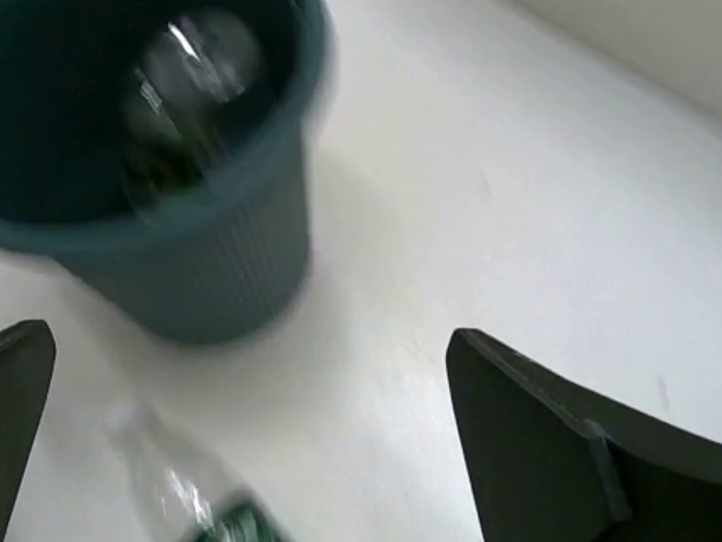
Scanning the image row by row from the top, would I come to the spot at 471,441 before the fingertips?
No.
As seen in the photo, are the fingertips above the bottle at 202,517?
Yes.
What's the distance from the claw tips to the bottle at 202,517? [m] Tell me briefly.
The gap between the jaw tips and the bottle at 202,517 is about 0.363 m.
